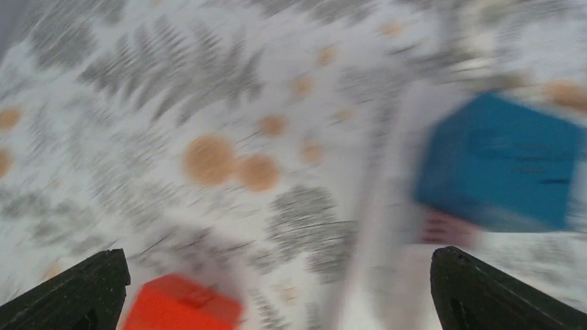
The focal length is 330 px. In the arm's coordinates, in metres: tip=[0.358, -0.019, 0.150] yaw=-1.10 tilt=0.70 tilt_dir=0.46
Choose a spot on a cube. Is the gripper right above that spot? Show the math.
Cube: at (504, 150)
Going straight down, the gripper lands at: (275, 249)
Gap right in the picture ~ 0.116 m
Gap up in the picture ~ 0.050 m
Picture right, in the arm's axes = (cos(yaw), sin(yaw)) = (cos(-1.10), sin(-1.10)) = (0.454, -0.891)
Picture up, in the arm's axes = (-sin(yaw), cos(yaw)) = (0.891, 0.454)
Move = gap right * picture right + gap up * picture up = 0.116 * (0.454, -0.891) + 0.050 * (0.891, 0.454) = (0.097, -0.081) m
Target = tip + move = (0.358, -0.019) + (0.097, -0.081) = (0.455, -0.100) m
Length of the move = sqrt(0.097**2 + (-0.081)**2) = 0.126 m
Lined up (within 0.02 m)? 0.126 >= 0.02, so no
